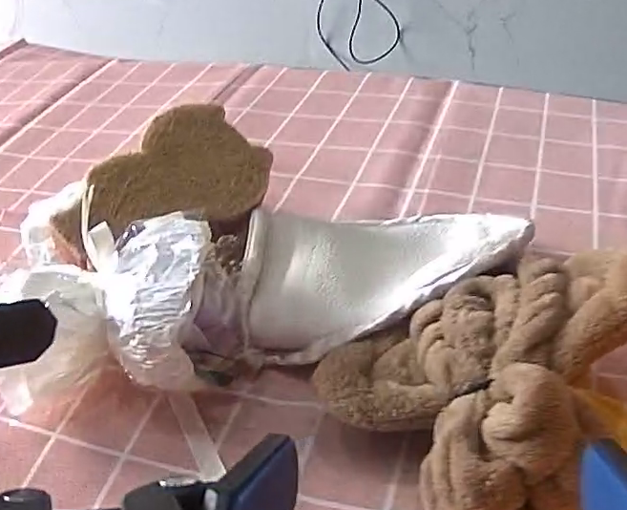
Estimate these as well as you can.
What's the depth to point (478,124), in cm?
Roughly 50.0 centimeters.
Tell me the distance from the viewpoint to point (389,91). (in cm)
Depth: 55.3 centimeters.
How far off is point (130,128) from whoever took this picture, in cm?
About 54.0 centimeters.
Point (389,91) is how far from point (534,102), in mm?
Roughly 114 millimeters.
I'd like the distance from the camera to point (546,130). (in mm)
It's about 487 millimeters away.
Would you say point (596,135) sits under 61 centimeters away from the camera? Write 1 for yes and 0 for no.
1
